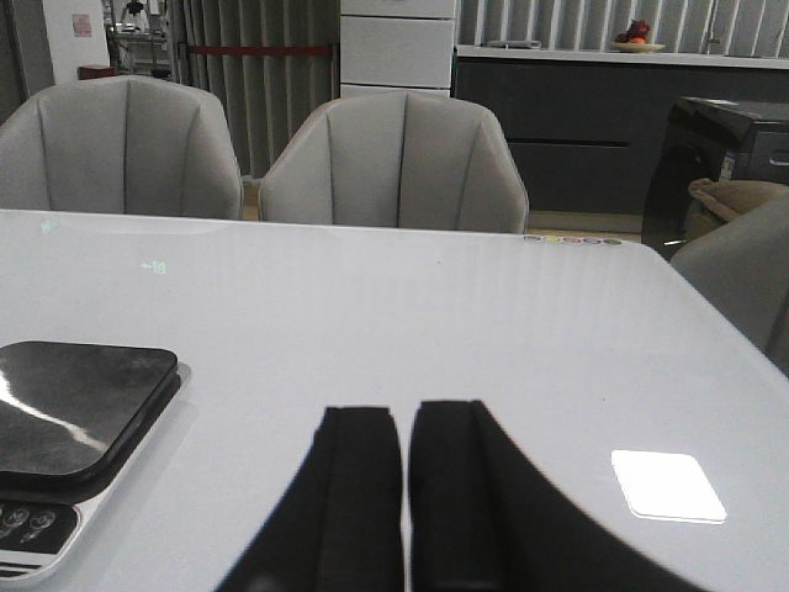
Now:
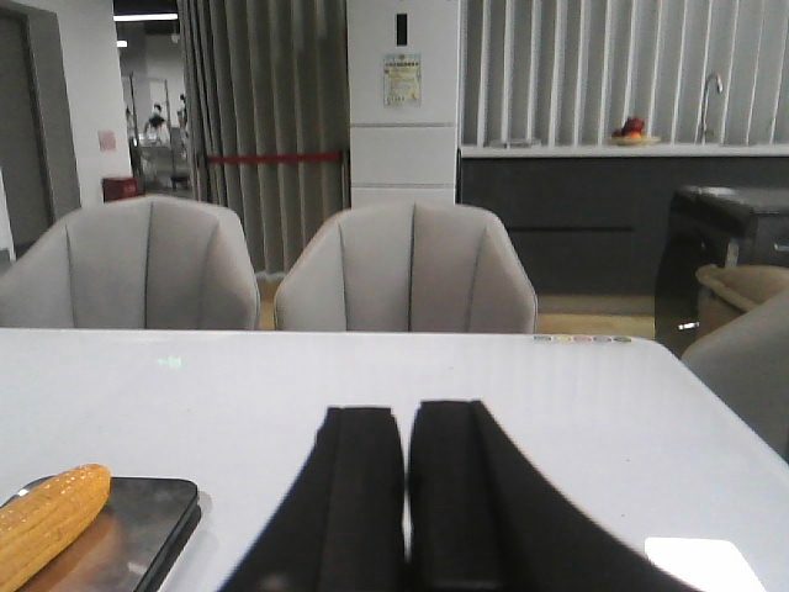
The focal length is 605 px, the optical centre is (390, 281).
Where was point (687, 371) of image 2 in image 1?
[674, 272]
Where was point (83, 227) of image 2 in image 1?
[56, 105]
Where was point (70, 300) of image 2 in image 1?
[45, 183]
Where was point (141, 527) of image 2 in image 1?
[118, 391]
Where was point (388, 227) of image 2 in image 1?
[379, 120]
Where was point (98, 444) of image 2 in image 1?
[75, 318]
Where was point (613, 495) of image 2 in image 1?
[593, 380]
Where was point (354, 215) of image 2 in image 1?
[343, 105]
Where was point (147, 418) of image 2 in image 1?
[126, 296]
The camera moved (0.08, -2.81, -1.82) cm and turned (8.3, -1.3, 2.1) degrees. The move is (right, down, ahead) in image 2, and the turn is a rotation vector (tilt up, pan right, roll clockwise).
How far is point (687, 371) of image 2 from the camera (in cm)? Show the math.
Same point in image 1: (674, 272)
Lens distortion: small
With the camera's turn undone = (674, 272) rotated by (-8.3, 1.3, -2.1) degrees = (694, 350)
Parallax in y = 350 - 371 = -21 px
Pixels from centre = 350 - 281 = 69 px
Depth = (focal length * move down - pixels from centre * move ahead) / parallax = (605 * (-2.81) - 69 * (-1.82)) / (-21) = (-1700.05 - (-125.58)) / (-21) = -1574.47 / (-21) = 75.0 cm
